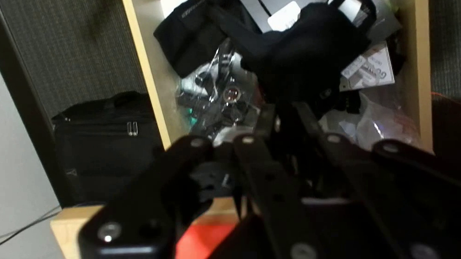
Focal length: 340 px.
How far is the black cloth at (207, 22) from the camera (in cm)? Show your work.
True size ≈ 12.6 cm
Endpoints: (163, 51), (240, 2)
Size in the image = √((240 - 163)² + (51 - 2)²) = 91 px
Distance = focal length · true size / size in the image = 340 · 12.6 / 91 = 47.1 cm
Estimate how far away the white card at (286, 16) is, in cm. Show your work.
True size ≈ 3.9 cm
Endpoints: (271, 28), (299, 8)
Size in the image = √((299 - 271)² + (28 - 8)²) = 34 px
Distance = focal length · true size / size in the image = 340 · 3.9 / 34 = 39.0 cm
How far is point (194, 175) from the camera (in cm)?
10.6
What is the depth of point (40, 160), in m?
1.312
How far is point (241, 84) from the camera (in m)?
0.471
